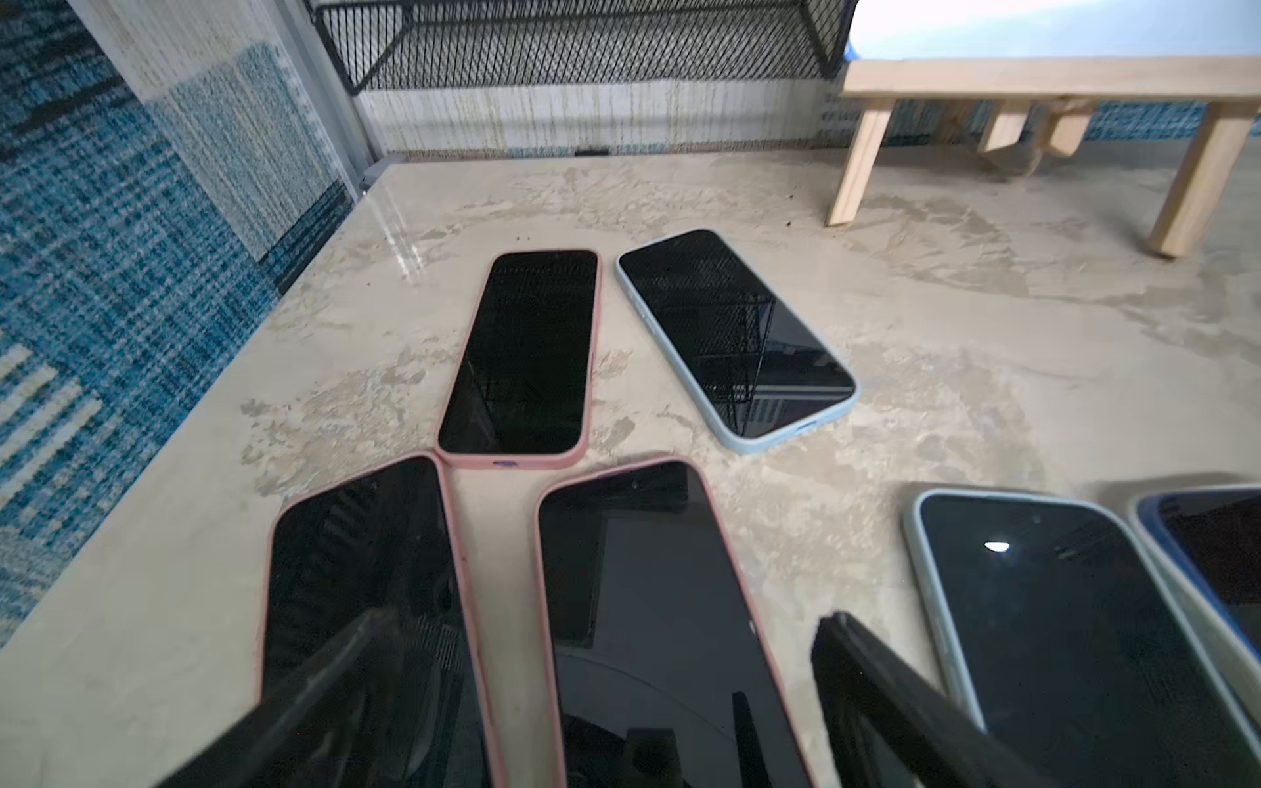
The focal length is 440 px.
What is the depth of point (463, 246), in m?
0.31
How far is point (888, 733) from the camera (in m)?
0.08
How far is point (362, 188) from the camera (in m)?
0.40
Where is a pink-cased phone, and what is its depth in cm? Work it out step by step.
Position in the image: (525, 354)
Endpoints: (463, 353), (590, 364)
Size in pixels = √((590 - 463)² + (364 - 353)²) = 127 px
Physical size ≈ 7.1 cm
Distance = focal length · physical size / size in pixels = 440 · 7.1 / 127 = 24.6 cm
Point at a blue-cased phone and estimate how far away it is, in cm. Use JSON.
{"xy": [737, 341], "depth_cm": 23.2}
